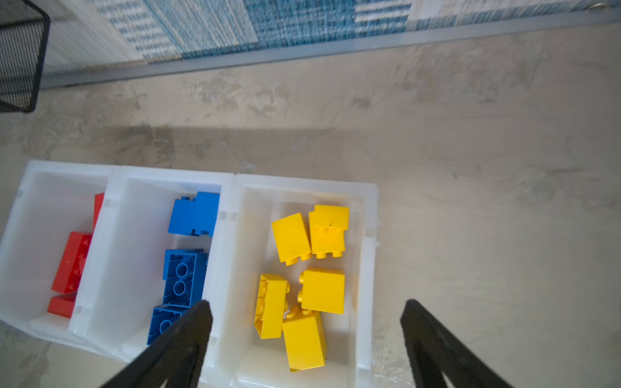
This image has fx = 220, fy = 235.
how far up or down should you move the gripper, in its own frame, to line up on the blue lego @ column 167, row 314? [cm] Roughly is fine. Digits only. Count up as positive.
-12
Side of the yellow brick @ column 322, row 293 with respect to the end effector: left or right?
right
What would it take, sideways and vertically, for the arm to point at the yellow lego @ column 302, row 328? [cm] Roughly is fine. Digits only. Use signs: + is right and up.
(0, -11)
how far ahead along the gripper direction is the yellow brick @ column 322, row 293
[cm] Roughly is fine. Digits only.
8
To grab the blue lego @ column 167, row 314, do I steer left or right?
left
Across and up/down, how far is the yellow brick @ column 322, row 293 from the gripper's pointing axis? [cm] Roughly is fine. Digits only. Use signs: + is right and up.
(2, -8)
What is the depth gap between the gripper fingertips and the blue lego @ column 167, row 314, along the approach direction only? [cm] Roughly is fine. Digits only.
9
